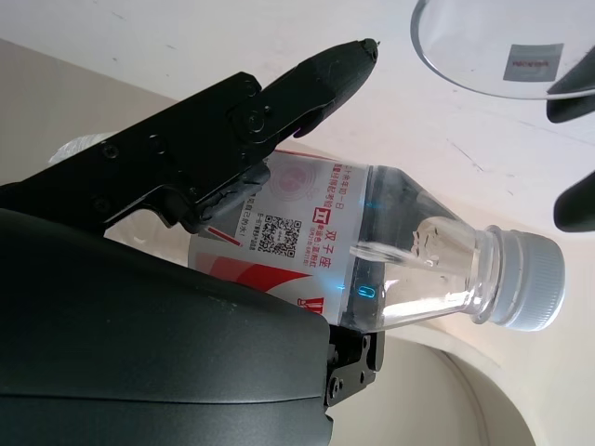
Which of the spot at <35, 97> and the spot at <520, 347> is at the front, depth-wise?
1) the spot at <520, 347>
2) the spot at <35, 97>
2
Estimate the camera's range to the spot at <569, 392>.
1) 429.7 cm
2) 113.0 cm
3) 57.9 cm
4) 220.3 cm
3
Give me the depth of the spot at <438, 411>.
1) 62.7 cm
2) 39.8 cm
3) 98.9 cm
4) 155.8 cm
1
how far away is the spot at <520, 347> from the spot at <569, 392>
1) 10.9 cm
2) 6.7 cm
1
